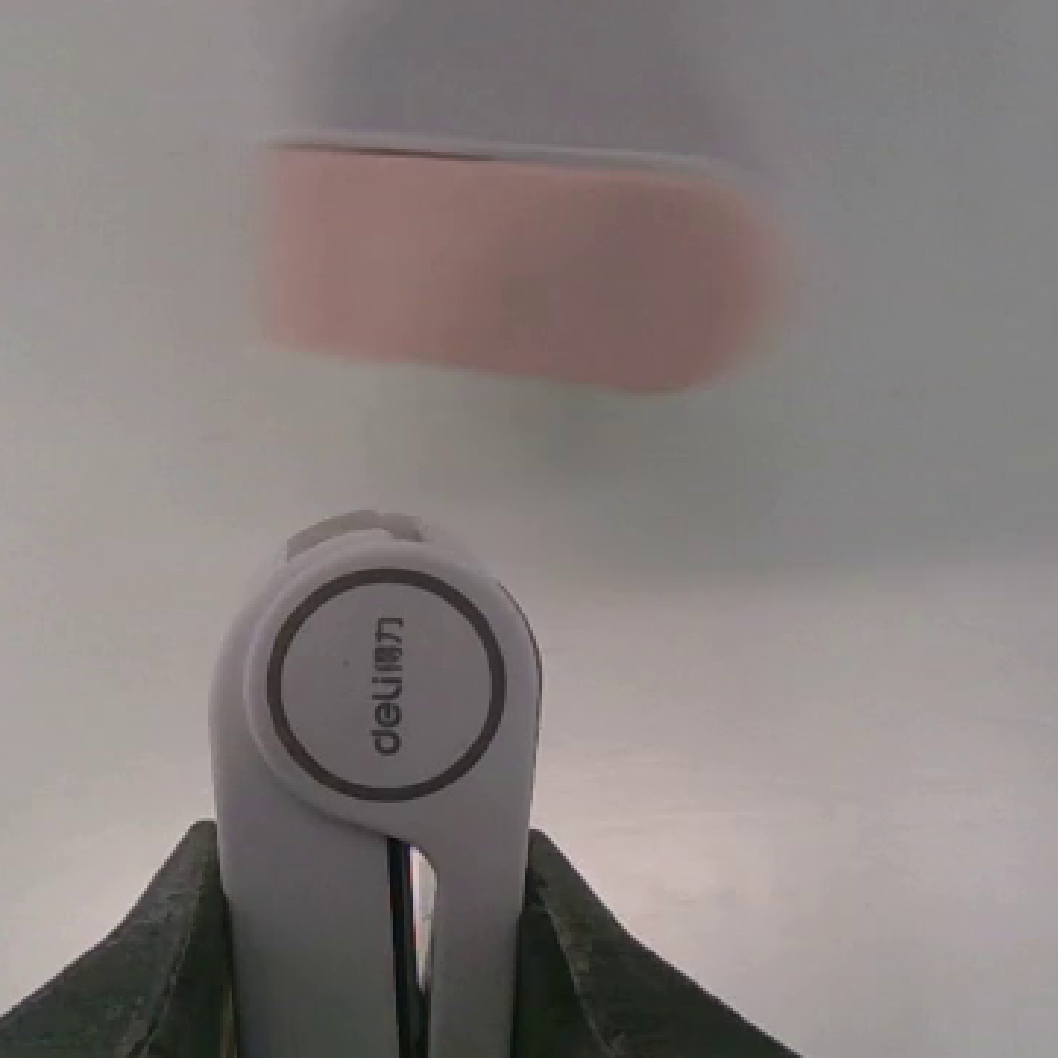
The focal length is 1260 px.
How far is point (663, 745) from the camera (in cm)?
18.6
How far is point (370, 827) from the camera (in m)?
0.11
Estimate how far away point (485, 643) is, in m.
0.11
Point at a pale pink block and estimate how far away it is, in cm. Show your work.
Location: (552, 271)
Opposite edges: (510, 374), (525, 161)
Size in pixels = sqrt((525 - 510)^2 + (374 - 161)^2) = 214 px
Actual size ≈ 2.2 cm
Depth = focal length * actual size / size in pixels = 1260 * 2.2 / 214 = 13.0 cm
